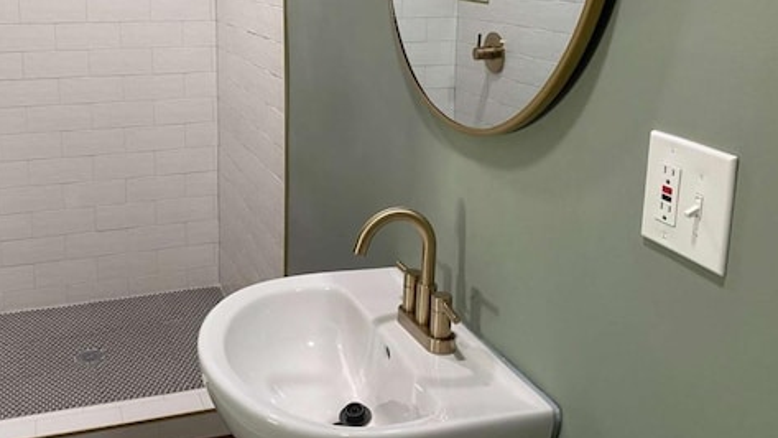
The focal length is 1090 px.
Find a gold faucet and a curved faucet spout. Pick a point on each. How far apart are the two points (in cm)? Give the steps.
Gold faucet: pixel (418, 284), depth: about 149.9 cm
Curved faucet spout: pixel (416, 224), depth: about 146.1 cm
Difference across the image: about 8.6 cm
Depth difference = 149.9 - 146.1 = 3.8 cm
Straight-line distance = sqrt(difference across the image^2 + depth difference^2) = sqrt(8.6^2 + 3.8^2) = 9.4 cm
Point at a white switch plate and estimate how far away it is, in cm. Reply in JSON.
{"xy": [690, 200], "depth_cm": 108.1}
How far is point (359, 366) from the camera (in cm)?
156.3
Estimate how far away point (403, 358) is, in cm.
143.9
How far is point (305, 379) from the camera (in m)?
1.59
